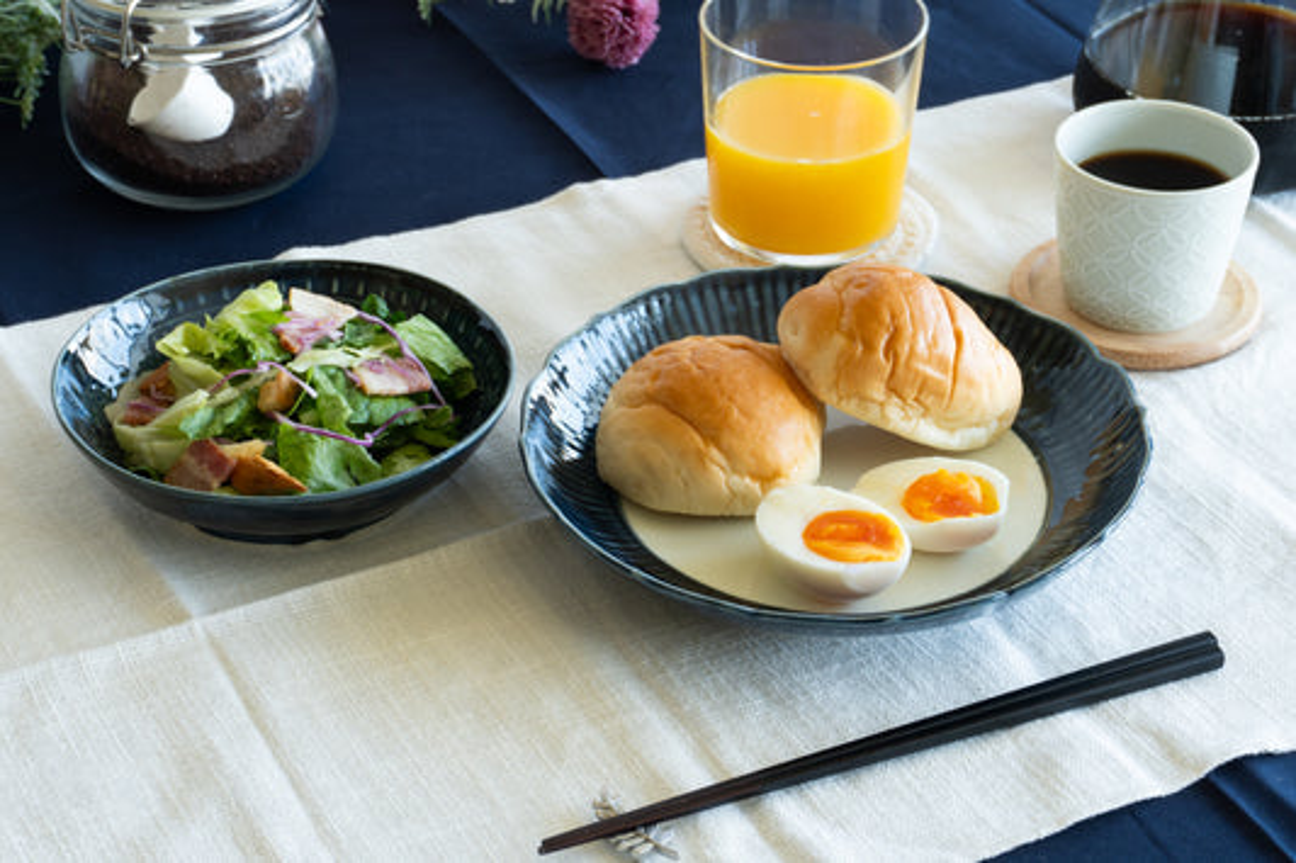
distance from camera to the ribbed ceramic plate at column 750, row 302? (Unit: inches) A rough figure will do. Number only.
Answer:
35
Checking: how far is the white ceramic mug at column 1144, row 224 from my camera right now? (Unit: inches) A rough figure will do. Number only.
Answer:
34
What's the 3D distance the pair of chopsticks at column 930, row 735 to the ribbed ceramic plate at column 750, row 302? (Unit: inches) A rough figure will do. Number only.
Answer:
9
